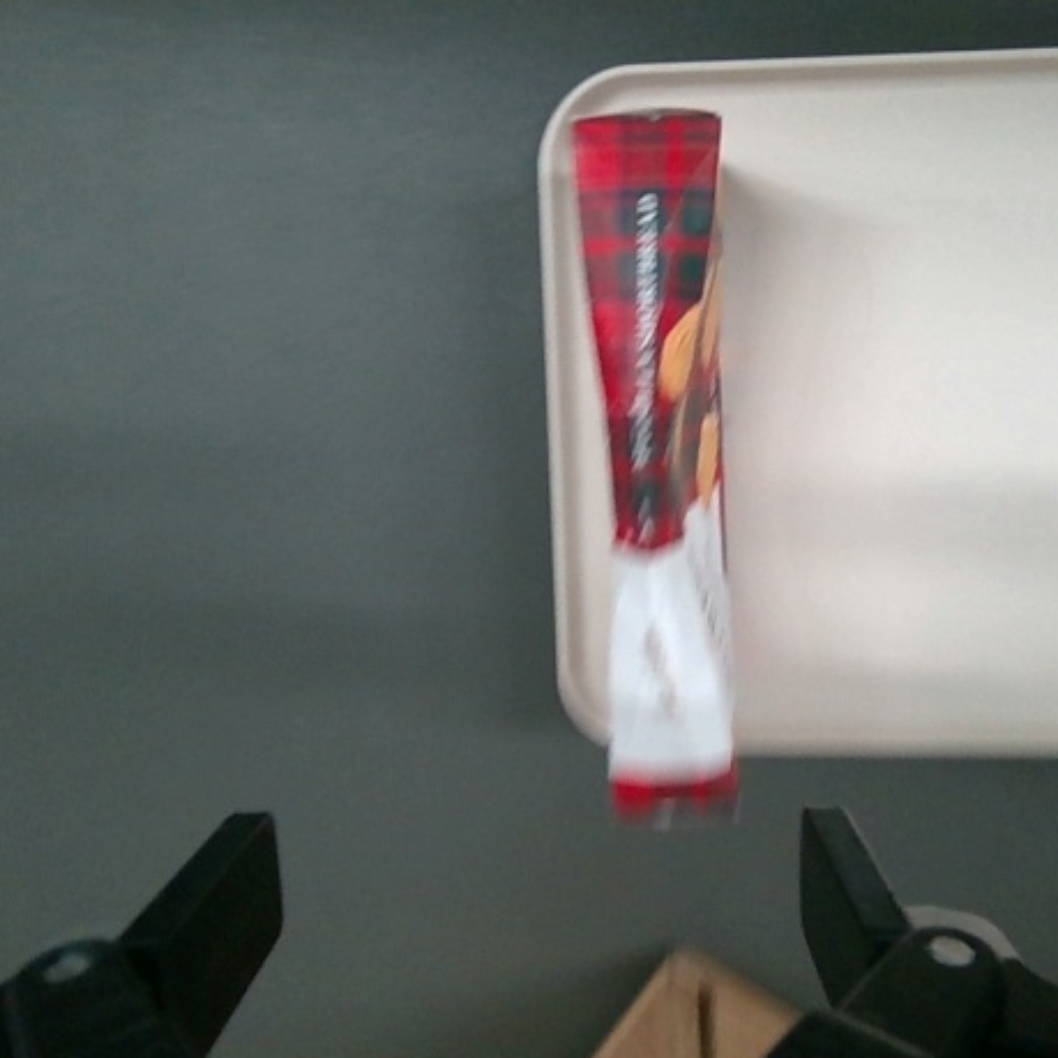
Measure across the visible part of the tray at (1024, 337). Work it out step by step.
True span ≈ 26.7 cm
Edges: (934, 54), (934, 752)
Span in pixels = 752 − 54 = 698 px
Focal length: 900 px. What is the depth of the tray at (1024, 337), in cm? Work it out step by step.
Distance = focal length × true span ÷ span in pixels = 900 × 26.7 ÷ 698 = 34.4 cm
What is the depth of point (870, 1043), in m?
0.082
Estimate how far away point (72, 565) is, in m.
0.383
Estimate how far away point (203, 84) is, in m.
0.334
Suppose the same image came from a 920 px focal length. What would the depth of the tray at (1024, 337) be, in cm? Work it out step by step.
Distance = focal length × true span ÷ span in pixels = 920 × 26.7 ÷ 698 = 35.2 cm
